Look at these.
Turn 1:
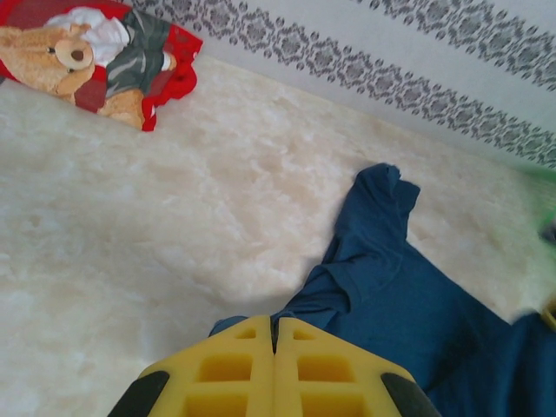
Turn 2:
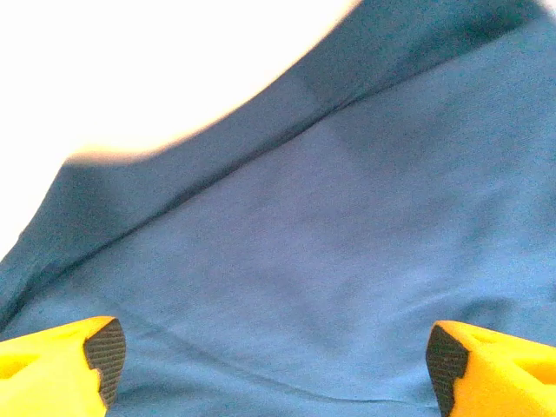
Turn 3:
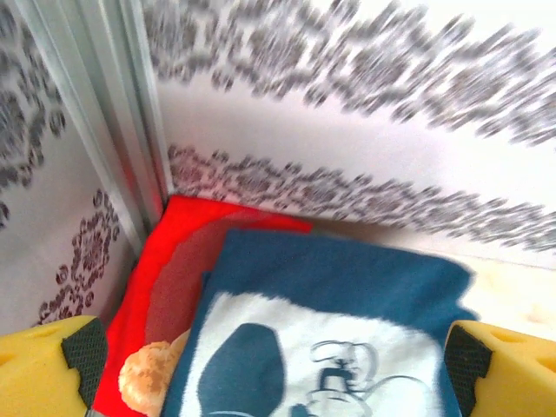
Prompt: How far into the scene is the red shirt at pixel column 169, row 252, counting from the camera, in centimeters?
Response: ~29.4 centimeters.

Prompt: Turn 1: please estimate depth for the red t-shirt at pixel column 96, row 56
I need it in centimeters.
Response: ~43.1 centimeters.

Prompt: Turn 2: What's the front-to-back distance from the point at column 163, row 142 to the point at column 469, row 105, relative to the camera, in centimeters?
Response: ~4.4 centimeters.

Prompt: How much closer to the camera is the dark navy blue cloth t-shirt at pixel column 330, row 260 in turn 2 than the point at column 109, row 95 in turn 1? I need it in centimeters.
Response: 26.6 centimeters.

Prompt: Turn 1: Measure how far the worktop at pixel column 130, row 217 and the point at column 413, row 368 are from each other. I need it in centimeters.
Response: ~37.1 centimeters.

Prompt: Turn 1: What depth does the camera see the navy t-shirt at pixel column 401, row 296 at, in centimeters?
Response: ~44.9 centimeters.

